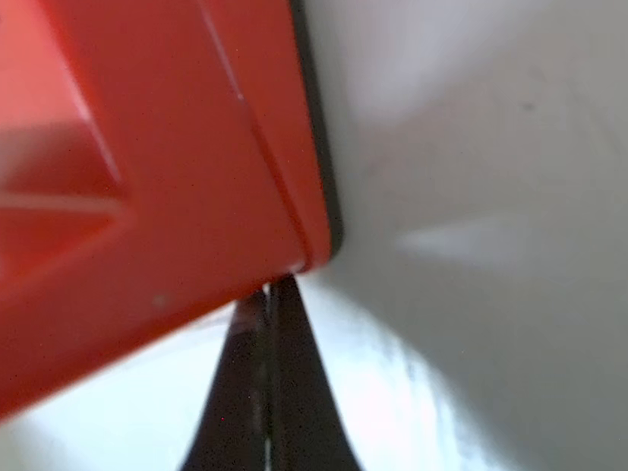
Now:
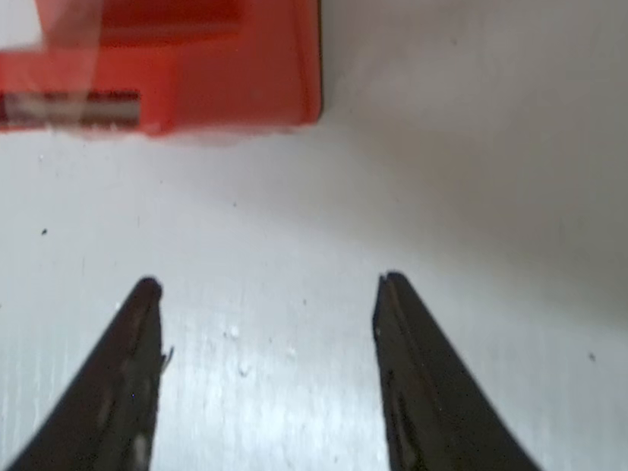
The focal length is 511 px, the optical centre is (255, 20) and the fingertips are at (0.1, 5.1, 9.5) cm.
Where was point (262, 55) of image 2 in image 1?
[169, 227]
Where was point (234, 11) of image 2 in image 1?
[111, 181]
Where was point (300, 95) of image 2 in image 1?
[290, 232]
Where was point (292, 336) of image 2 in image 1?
out of view
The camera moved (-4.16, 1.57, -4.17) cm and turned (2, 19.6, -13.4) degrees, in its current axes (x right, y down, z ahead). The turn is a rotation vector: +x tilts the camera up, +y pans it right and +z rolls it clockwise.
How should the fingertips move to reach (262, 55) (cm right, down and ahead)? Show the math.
Match in image 1: (169, 227)
Lens distortion: small
Corrected for the turn = (169, 227) rotated by (-2, -19.6, 13.4) degrees = (-91, 228)
Disparity in x = -91 - 262 = -353 px
Pixels from centre = -91 - 255 = -346 px
Depth = (focal length × move right - pixels from centre × move ahead) / disparity = (511 × (-4.16) - (-346) × (-4.17)) / (-353) = (-2125.76 - 1442.82) / (-353) = -3568.58 / (-353) = 10.1 cm
Right of the camera = (x - centre x) × depth / focal length = (262 - 255) × 10.1 / 511 = 0.1 cm
Down from the camera = (y - centre y) × depth / focal length = (55 - 20) × 10.1 / 511 = 0.7 cm
Offset = (right, down, depth) - fingertips = (0.1, 0.7, 10.1) - (0.1, 5.1, 9.5) = (0.0, -4.4, 0.6) cm
Between the fingers? no
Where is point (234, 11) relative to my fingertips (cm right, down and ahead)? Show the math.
Match in image 1: (111, 181)
Lens distortion: small
Corrected for the turn = (111, 181) rotated by (-2, -19.6, 13.4) degrees = (-156, 165)
Disparity in x = -156 - 234 = -390 px
Pixels from centre = -156 - 255 = -411 px
Depth = (focal length × move right - pixels from centre × move ahead) / disparity = (511 × (-4.16) - (-411) × (-4.17)) / (-390) = (-2125.76 - 1713.87) / (-390) = -3839.63 / (-390) = 9.8 cm
Right of the camera = (x - centre x) × depth / focal length = (234 - 255) × 9.8 / 511 = -0.4 cm
Down from the camera = (y - centre y) × depth / focal length = (11 - 20) × 9.8 / 511 = -0.2 cm
Offset = (right, down, depth) - fingertips = (-0.4, -0.2, 9.8) - (0.1, 5.1, 9.5) = (-0.5, -5.3, 0.3) cm
Between the fingers? no
